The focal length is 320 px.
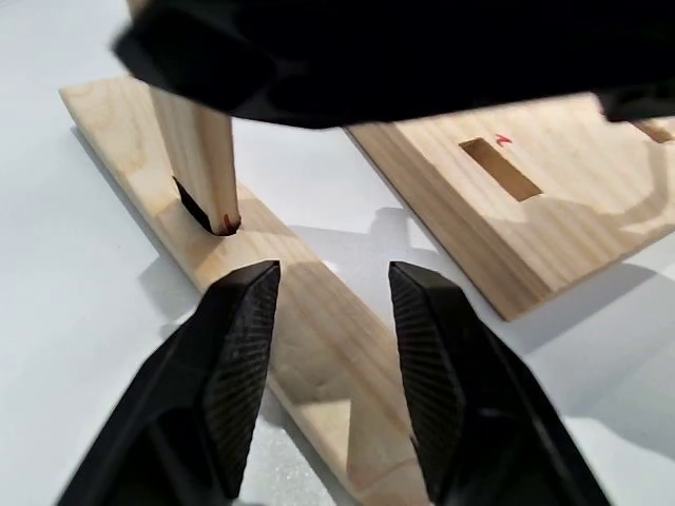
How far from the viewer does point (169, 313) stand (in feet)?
0.40

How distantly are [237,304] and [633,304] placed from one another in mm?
175

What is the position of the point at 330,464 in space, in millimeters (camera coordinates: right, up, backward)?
(-2, -59, -93)

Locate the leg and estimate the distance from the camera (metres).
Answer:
(306, 338), 0.106 metres

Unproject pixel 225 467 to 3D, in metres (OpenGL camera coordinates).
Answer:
(-0.021, -0.039, -0.061)

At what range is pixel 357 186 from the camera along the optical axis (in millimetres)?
176

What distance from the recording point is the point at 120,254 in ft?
0.45

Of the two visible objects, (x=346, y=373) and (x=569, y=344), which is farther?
(x=569, y=344)

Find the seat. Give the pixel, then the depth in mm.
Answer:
(547, 210), 146 mm

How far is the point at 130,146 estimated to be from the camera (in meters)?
0.16

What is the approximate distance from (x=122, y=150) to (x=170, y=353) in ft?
0.48

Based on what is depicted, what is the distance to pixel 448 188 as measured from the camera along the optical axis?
0.490 feet

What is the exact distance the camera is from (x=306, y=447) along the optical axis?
10.3cm

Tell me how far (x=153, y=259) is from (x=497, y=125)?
0.613 feet

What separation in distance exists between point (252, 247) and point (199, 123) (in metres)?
0.05

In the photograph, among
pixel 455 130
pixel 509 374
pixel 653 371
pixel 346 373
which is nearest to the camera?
pixel 509 374

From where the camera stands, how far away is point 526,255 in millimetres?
130

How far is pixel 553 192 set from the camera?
15.3cm

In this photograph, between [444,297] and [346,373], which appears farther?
[346,373]
